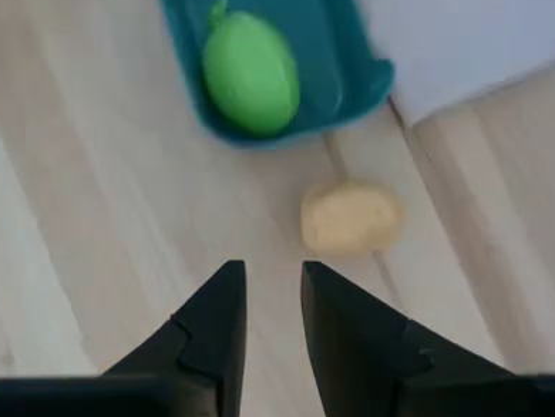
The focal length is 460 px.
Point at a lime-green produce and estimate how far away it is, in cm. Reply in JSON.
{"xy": [252, 71], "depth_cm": 24.8}
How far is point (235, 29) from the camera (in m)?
0.25
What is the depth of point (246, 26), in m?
0.25
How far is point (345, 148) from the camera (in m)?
0.29
